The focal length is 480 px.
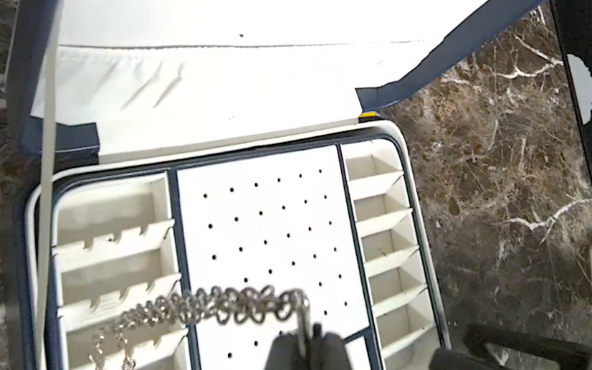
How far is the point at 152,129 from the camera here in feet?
0.775

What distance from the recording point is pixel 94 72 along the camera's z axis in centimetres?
18.4

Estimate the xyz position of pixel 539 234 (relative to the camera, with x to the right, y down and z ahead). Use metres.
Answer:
(0.269, 0.046, 0.545)

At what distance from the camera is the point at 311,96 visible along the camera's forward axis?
0.292 meters

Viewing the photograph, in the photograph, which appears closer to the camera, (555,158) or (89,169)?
(89,169)

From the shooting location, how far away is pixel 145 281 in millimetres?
230

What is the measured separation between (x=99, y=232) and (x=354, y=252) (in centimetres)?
14.3

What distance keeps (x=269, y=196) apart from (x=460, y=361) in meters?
0.138

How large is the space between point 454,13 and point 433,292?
0.170m

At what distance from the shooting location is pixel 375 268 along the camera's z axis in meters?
0.308

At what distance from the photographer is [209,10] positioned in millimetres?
176

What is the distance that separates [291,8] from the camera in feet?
0.637

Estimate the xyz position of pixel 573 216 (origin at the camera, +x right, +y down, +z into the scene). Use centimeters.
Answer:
(33.7, 3.1, 59.4)

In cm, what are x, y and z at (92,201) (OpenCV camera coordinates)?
(-8.9, 0.5, 21.9)

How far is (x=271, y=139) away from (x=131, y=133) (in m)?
0.076

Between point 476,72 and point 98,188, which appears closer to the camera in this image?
point 98,188

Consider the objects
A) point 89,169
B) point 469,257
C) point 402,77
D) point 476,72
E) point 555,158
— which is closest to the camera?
point 89,169

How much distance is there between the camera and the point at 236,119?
0.861ft

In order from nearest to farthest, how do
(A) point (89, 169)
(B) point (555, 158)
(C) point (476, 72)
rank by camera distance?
1. (A) point (89, 169)
2. (C) point (476, 72)
3. (B) point (555, 158)

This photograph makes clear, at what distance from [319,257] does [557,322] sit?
381 millimetres

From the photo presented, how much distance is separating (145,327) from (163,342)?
10mm

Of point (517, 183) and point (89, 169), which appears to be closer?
point (89, 169)

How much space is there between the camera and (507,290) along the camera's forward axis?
49.7 centimetres
